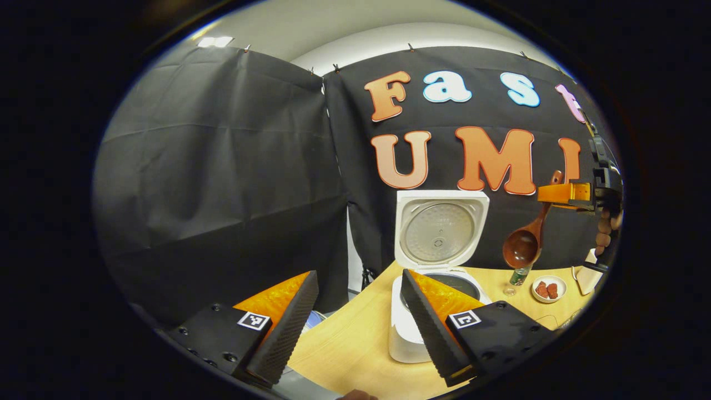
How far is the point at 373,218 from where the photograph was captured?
1.181 metres

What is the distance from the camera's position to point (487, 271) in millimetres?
593

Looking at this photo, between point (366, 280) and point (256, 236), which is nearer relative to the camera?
point (256, 236)

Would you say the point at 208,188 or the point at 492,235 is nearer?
the point at 208,188

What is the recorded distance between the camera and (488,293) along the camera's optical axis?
44.1cm

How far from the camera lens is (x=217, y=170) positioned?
453mm

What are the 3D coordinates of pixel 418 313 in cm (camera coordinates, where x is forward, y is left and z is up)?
(9.0, -4.1, -8.1)

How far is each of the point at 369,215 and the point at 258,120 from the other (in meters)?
0.914

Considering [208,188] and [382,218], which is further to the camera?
[382,218]

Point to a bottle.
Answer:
(519, 275)

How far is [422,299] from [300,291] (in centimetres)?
8.1

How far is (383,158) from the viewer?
3.144 ft

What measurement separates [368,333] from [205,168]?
0.776 metres

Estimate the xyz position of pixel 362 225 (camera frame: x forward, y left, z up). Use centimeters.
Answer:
(120.6, -5.0, -17.4)

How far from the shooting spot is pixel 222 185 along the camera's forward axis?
469 mm

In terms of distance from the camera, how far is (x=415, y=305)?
99 mm

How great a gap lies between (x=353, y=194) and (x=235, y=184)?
75.9cm

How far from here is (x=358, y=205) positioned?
117.3cm

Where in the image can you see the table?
(349, 349)
